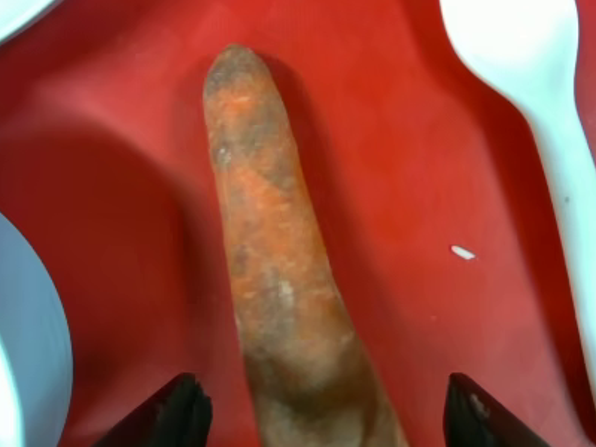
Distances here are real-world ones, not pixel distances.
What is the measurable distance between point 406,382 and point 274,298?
5.2cm

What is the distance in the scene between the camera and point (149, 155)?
0.409 ft

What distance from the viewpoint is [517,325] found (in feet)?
0.43

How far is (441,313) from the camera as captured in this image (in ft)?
0.42

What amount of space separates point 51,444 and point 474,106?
131 millimetres

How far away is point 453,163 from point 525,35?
3.5cm

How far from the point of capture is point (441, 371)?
0.13m

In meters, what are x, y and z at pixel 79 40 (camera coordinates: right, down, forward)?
(-0.054, -0.045, 0.122)

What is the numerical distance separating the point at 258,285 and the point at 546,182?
0.08 meters

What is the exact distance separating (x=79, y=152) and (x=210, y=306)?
51 mm

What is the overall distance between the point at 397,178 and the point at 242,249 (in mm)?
46

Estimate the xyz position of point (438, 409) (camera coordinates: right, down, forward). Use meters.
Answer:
(0.039, 0.052, 0.132)

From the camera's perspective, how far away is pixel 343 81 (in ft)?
0.41

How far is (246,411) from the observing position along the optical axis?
0.13 m

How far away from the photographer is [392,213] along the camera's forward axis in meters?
0.13

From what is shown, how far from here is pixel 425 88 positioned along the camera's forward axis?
0.409 ft

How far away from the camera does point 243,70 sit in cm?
11.1

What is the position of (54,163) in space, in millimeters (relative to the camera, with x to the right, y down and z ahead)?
(-61, -15, 124)
